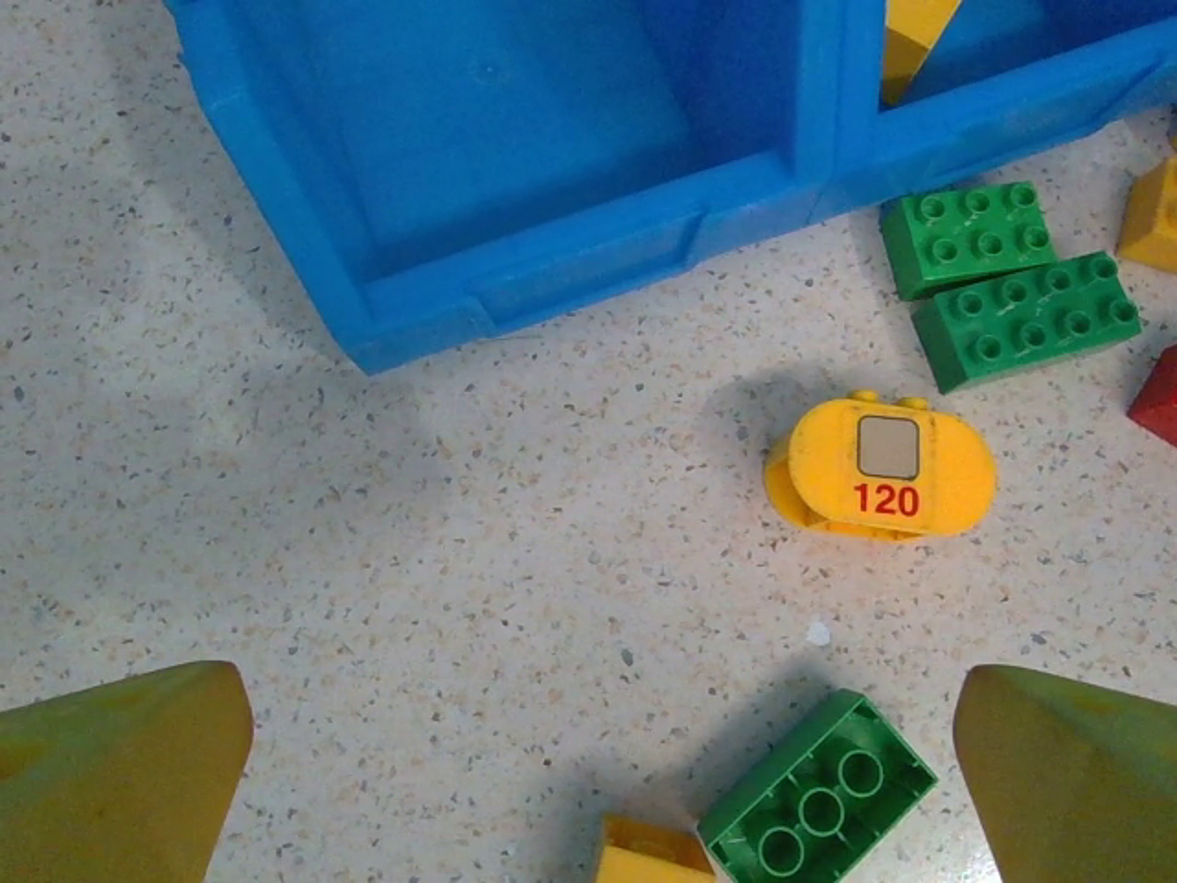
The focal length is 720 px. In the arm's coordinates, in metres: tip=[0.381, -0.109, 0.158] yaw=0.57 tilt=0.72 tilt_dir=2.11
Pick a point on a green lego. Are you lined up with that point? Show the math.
Green lego: at (819, 802)
Where the gripper would land if it went straight down: (589, 655)
Error right in the picture ≈ 0.069 m
Error up in the picture ≈ -0.042 m
Picture right, in the arm's axes = (cos(yaw), sin(yaw)) = (cos(0.57), sin(0.57)) = (0.842, 0.540)
Picture up, in the arm's axes = (-sin(yaw), cos(yaw)) = (-0.540, 0.842)
Move = error right × picture right + error up × picture up = 0.069 × (0.842, 0.540) + (-0.042) × (-0.540, 0.842) = (0.081, 0.002) m
Target = tip + move = (0.381, -0.109) + (0.081, 0.002) = (0.462, -0.107) m
Distance to move = √(0.081² + 0.002²) = 0.081 m
Lined up (within 0.02 m)? 0.081 ≥ 0.02, so no
